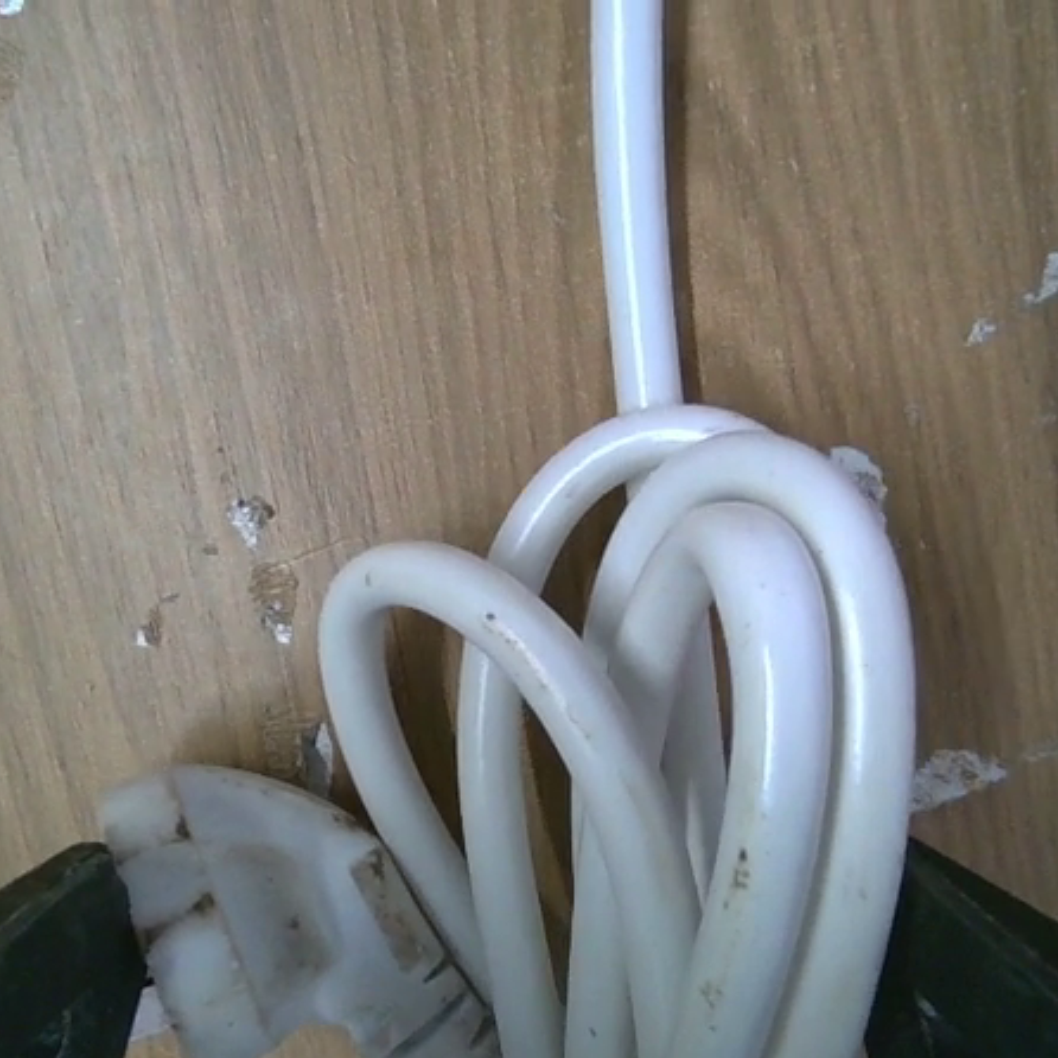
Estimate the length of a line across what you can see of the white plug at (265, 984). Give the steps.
Actual size ~ 2.8 cm
Endpoints: (178, 1041), (410, 893)
Apparent size = sqrt((410 - 178)**2 + (1041 - 893)**2) = 275 px
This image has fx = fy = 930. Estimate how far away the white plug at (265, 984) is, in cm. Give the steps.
Depth = focal length * actual size / apparent size = 930 * 2.8 / 275 = 9.5 cm
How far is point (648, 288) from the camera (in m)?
0.100
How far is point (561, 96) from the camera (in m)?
0.102
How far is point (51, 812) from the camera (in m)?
0.124
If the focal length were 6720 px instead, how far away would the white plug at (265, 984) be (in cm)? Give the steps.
Depth = focal length * actual size / apparent size = 6720 * 2.8 / 275 = 68.4 cm
